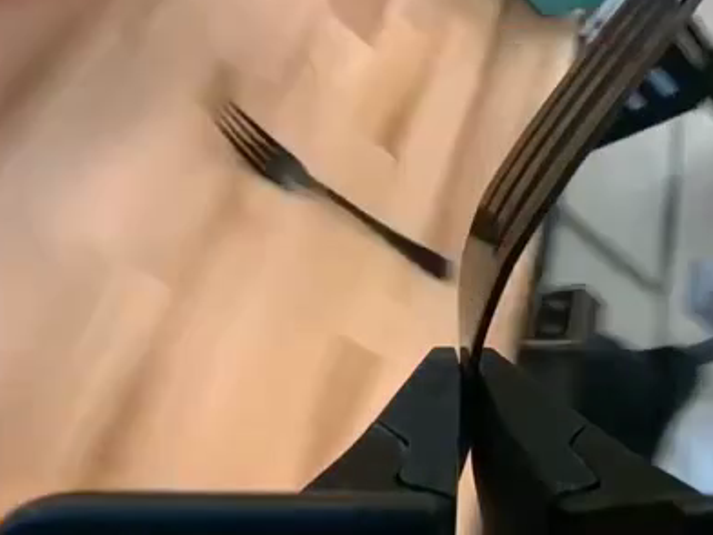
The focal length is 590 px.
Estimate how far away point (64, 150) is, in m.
0.264
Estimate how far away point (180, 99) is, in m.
0.303
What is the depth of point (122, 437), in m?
0.254
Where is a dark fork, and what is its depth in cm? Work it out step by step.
Location: (268, 157)
Opposite edges: (219, 118), (436, 277)
Size in pixels = sqrt((436 - 219)**2 + (277 - 118)**2) = 269 px
Physical size ~ 16.2 cm
Depth = focal length * physical size / size in pixels = 590 * 16.2 / 269 = 35.5 cm
